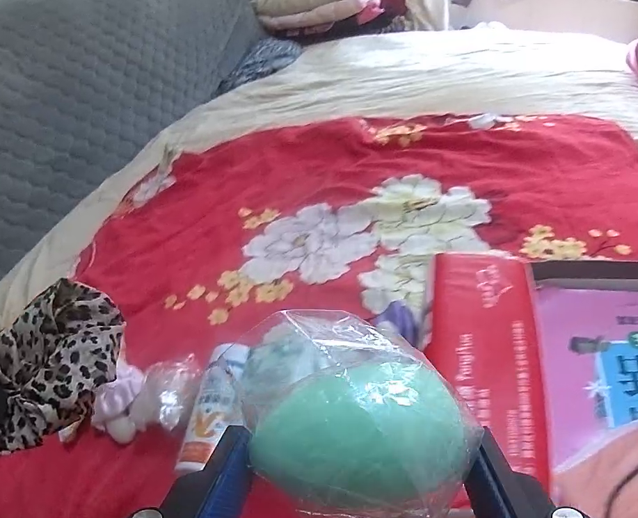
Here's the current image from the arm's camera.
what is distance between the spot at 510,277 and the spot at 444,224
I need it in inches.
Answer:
Straight-line distance, the spot at 510,277 to the spot at 444,224: 8.4 inches.
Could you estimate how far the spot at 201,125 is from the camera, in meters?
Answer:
Seen from the camera, the spot at 201,125 lies at a depth of 1.012 meters.
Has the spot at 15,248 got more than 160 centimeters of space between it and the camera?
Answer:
no
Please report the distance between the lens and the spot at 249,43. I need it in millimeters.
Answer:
The spot at 249,43 sits 1646 millimeters from the camera.
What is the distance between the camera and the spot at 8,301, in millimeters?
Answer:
The z-distance from the camera to the spot at 8,301 is 569 millimeters.
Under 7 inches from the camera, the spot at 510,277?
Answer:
no
